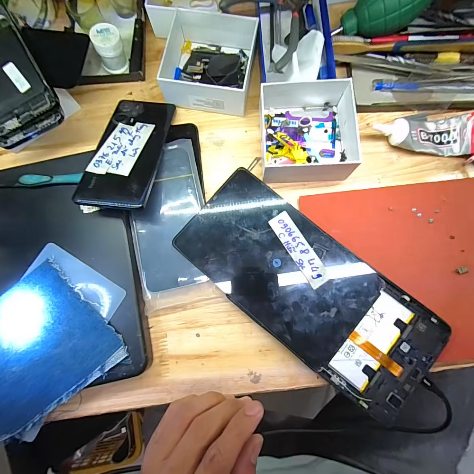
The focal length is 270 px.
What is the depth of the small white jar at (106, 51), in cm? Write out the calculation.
Edges: (100, 22), (117, 73)
Physical span across the view ≈ 6.8 cm
Apparent span = √((117 - 100)² + (73 - 22)²) = 54 px
Distance = focal length × physical span / apparent span = 270 × 6.8 / 54 = 34.0 cm
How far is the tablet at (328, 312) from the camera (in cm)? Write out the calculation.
Edges: (201, 208), (426, 383)
Physical span across the view ≈ 30.7 cm
Apparent span = √((426 - 201)² + (383 - 208)²) = 285 px
Distance = focal length × physical span / apparent span = 270 × 30.7 / 285 = 29.1 cm
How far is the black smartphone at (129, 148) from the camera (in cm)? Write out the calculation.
Edges: (142, 101), (107, 208)
Physical span across the view ≈ 12.8 cm
Apparent span = √((142 - 107)² + (208 - 101)²) = 113 px
Distance = focal length × physical span / apparent span = 270 × 12.8 / 113 = 30.6 cm
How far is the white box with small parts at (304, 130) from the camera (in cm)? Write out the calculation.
Edges: (308, 81), (308, 182)
Physical span across the view ≈ 11.7 cm
Apparent span = 182 - 81 = 101 px
Distance = focal length × physical span / apparent span = 270 × 11.7 / 101 = 31.3 cm
